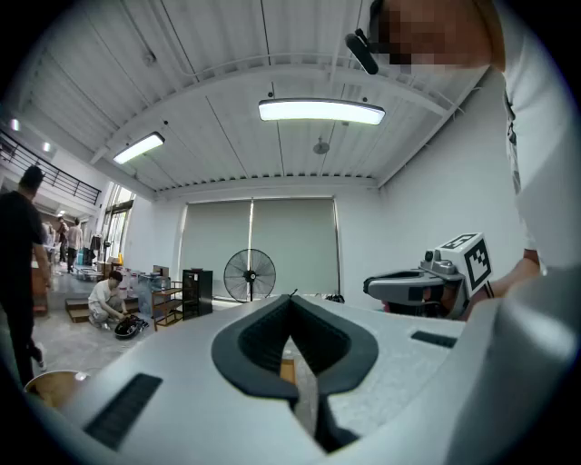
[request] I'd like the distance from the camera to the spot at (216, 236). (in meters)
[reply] About 2.780 m
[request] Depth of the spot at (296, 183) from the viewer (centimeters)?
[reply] About 265.5 cm
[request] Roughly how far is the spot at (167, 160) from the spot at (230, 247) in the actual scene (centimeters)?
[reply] About 208.2 cm
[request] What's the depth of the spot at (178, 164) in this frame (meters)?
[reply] About 2.041 m
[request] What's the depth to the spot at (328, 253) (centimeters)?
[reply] About 259.9 cm
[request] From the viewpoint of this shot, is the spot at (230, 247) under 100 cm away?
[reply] No
